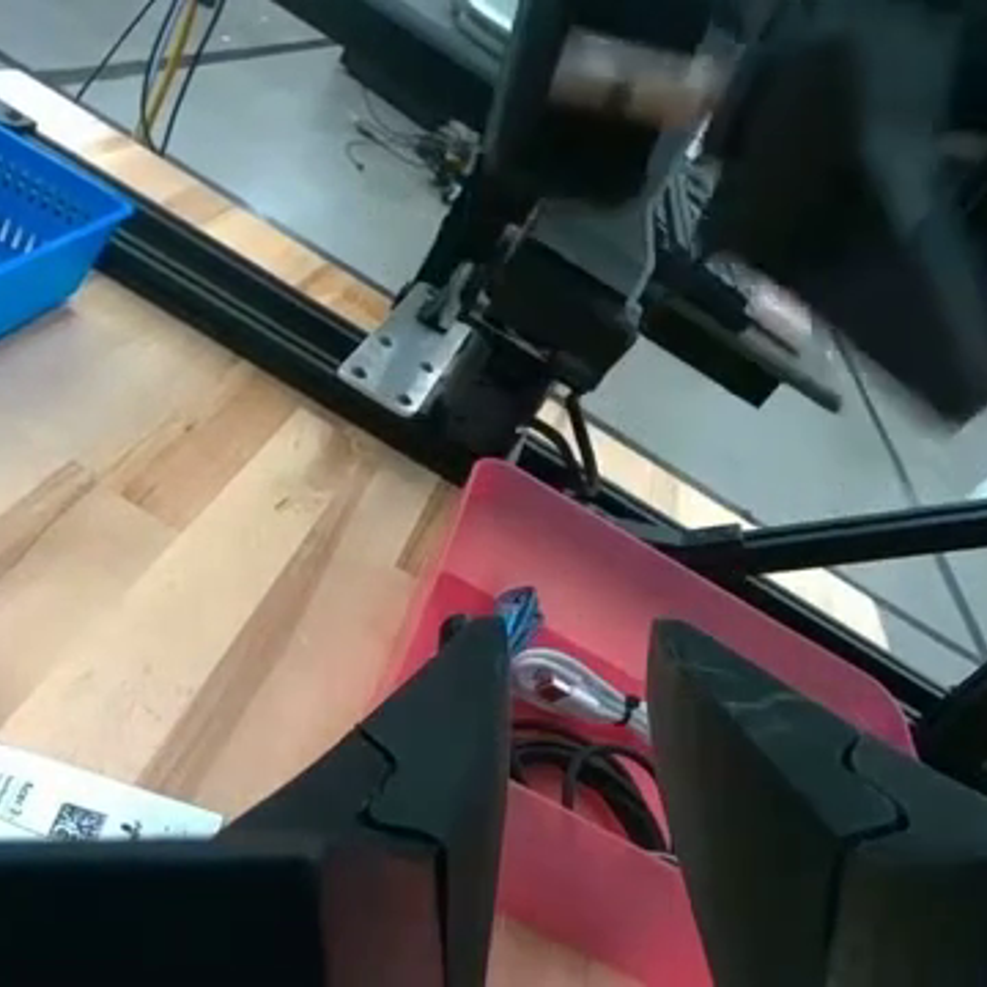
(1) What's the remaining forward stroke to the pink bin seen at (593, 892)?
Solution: Around 6.1 inches to go.
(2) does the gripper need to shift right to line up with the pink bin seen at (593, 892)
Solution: Yes.
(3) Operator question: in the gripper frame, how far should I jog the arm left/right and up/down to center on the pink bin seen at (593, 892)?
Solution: Shift 0.9 inches to the right and 7.3 inches down.
